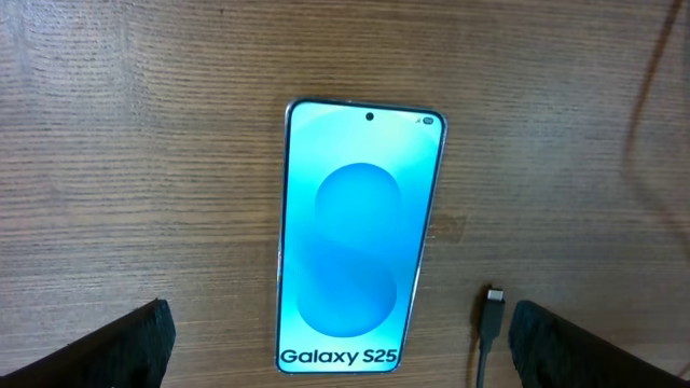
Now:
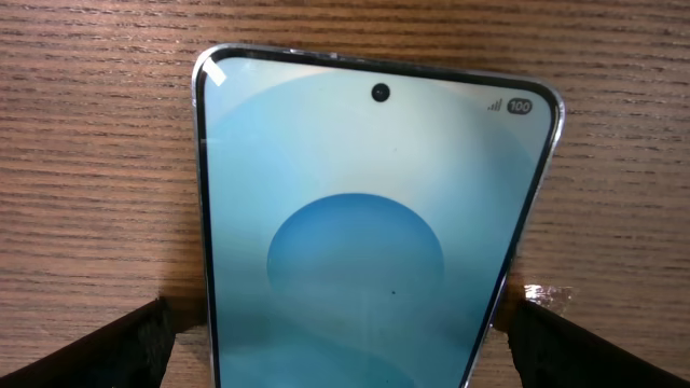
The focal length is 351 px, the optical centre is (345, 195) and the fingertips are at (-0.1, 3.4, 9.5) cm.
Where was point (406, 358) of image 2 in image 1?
[386, 258]
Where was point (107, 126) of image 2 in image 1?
[233, 136]
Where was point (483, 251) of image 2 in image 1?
[418, 191]
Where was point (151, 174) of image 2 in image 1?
[252, 160]
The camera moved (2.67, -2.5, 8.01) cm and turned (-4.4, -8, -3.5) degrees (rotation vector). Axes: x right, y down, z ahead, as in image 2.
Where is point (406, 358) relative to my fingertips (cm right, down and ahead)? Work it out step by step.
Same point in image 1: (386, 258)
Lens distortion: small
With the camera's turn undone = (386, 258) rotated by (4.4, 8, 3.5) degrees = (433, 236)
Disparity in y = 236 − 358 = -122 px
Pixels from centre = 236 − 195 = 41 px
Depth = (focal length × move down − pixels from centre × move ahead) ÷ disparity = (351 × (-2.5) − 41 × 8.01) ÷ (-122) = (-877.5 − 328.41) ÷ (-122) = -1205.91 ÷ (-122) = 9.9 cm
Right of the camera = (x − centre x) × depth ÷ focal length = (406 − 345) × 9.9 ÷ 351 = 1.7 cm
Down from the camera = (y − centre y) × depth ÷ focal length = (358 − 195) × 9.9 ÷ 351 = 4.6 cm
Offset = (right, down, depth) − fingertips = (1.7, 4.6, 9.9) − (-0.1, 3.4, 9.5) = (1.8, 1.2, 0.4) cm
Between the fingers? maybe
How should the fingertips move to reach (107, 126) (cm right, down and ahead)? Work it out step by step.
Same point in image 1: (233, 136)
Lens distortion: small
With the camera's turn undone = (233, 136) rotated by (4.4, 8, 3.5) degrees = (288, 105)
Disparity in x = 288 − 107 = 181 px
Pixels from centre = 288 − 345 = -57 px
Depth = (focal length × move right − pixels from centre × move ahead) ÷ disparity = (351 × 2.67 − (-57) × 8.01) ÷ 181 = (937.17 − (-456.57)) ÷ 181 = 1393.74 ÷ 181 = 7.7 cm
Right of the camera = (x − centre x) × depth ÷ focal length = (107 − 345) × 7.7 ÷ 351 = -5.2 cm
Down from the camera = (y − centre y) × depth ÷ focal length = (126 − 195) × 7.7 ÷ 351 = -1.5 cm
Offset = (right, down, depth) − fingertips = (-5.2, -1.5, 7.7) − (-0.1, 3.4, 9.5) = (-5.1, -4.9, -1.8) cm
Between the fingers? no
